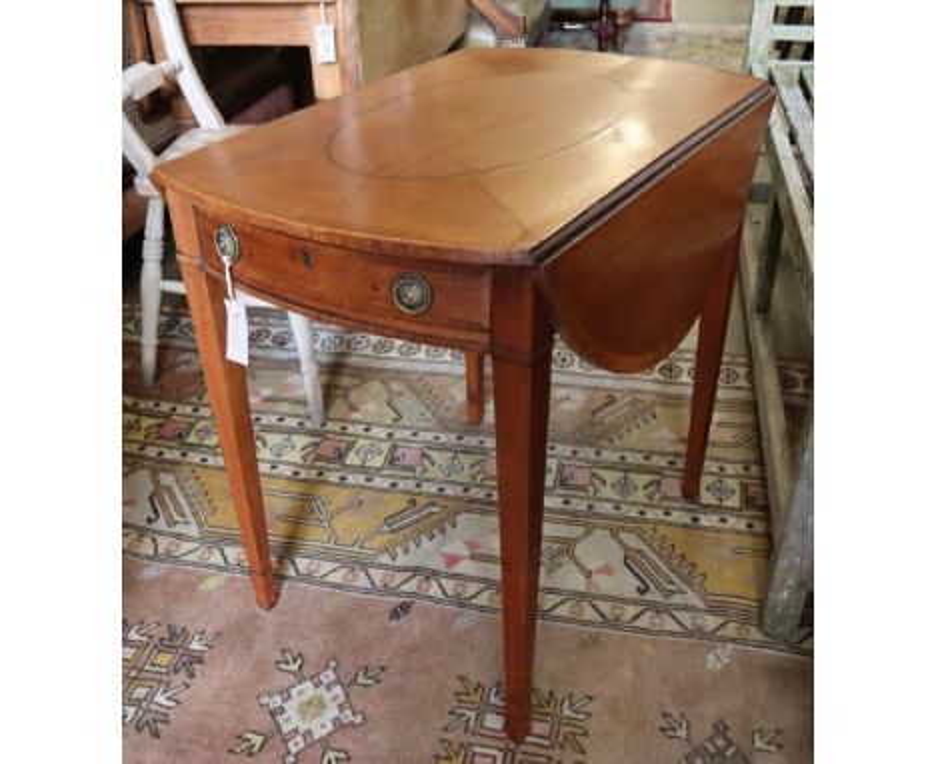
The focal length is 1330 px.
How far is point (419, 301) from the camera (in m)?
1.554
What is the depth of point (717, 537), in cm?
223.3
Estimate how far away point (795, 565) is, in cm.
194.9
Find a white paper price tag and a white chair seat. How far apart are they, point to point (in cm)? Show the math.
White paper price tag: at (235, 323), depth ≈ 178.4 cm
White chair seat: at (189, 149), depth ≈ 260.3 cm
Difference in the image plane ≈ 44.4 cm
Depth difference = 260.3 - 178.4 = 81.9 cm
Distance = √(difference in the image plane² + depth difference²) = √(44.4² + 81.9²) = 93.2 cm
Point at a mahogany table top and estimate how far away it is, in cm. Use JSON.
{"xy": [467, 151], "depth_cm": 173.9}
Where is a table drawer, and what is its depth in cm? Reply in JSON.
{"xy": [349, 279], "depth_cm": 158.8}
